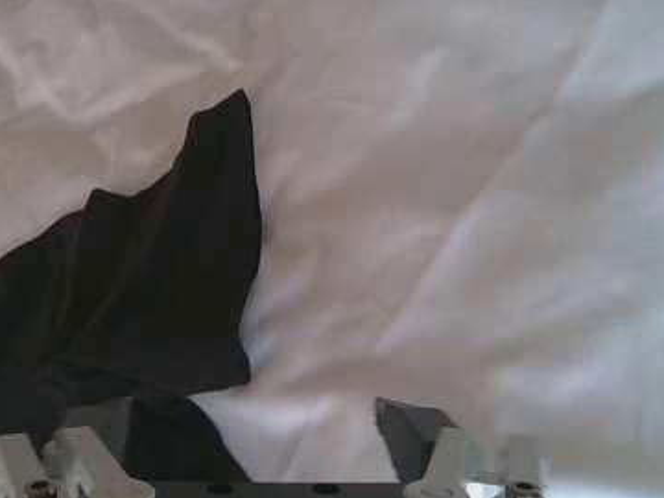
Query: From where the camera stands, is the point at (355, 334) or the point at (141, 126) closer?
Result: the point at (355, 334)
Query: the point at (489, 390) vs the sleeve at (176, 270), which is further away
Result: the sleeve at (176, 270)
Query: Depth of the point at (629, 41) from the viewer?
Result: 10.8 in
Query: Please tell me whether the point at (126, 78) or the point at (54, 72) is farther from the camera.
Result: the point at (54, 72)
